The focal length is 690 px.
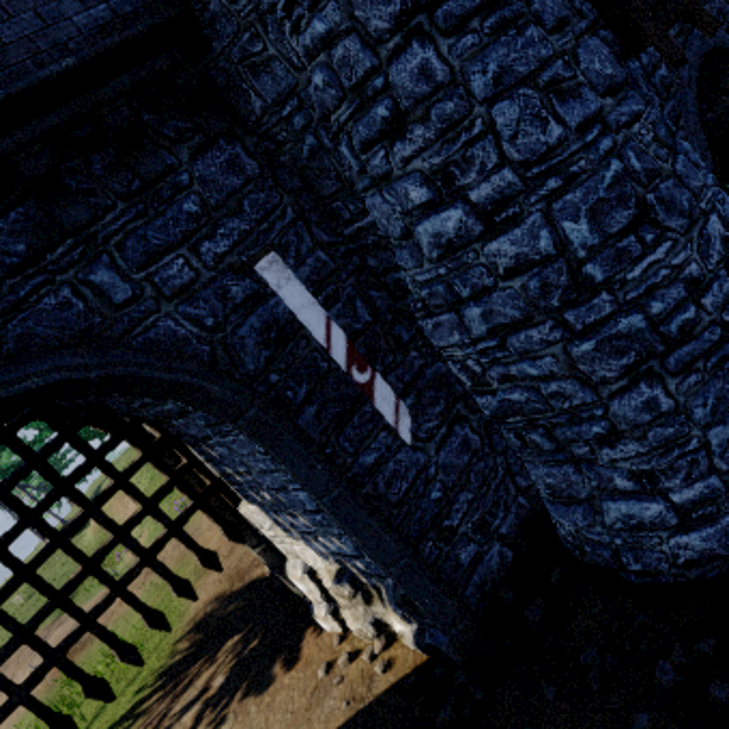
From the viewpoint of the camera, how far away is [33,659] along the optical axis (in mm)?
28078

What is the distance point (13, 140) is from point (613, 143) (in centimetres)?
575

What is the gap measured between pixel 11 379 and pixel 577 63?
6.13 metres

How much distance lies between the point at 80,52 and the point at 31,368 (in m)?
3.22

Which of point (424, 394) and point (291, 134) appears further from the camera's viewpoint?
point (424, 394)

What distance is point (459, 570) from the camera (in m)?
9.89

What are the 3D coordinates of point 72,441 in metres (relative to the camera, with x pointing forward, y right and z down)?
(10.33, -3.81, 0.99)

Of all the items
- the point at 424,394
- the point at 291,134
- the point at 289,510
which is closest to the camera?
the point at 291,134

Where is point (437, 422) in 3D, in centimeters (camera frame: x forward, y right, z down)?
(1001, 112, 82)

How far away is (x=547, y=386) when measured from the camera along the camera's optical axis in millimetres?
7553

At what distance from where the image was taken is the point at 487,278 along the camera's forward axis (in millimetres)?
7071

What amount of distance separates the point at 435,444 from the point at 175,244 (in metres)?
4.35

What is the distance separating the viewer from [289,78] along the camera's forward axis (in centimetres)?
799

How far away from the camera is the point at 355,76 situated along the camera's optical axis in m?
6.81

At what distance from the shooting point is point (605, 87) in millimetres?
6375

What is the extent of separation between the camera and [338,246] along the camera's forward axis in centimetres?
948

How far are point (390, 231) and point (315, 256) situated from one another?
162 centimetres

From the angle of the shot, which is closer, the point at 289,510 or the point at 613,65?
the point at 613,65

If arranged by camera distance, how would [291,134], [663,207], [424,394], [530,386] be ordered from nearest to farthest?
[663,207] < [530,386] < [291,134] < [424,394]

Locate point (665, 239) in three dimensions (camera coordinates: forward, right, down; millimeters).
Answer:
(6521, 3075, -1271)

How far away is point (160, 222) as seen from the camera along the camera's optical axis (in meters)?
8.26

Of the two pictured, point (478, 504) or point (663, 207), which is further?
point (478, 504)

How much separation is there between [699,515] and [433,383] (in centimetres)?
407
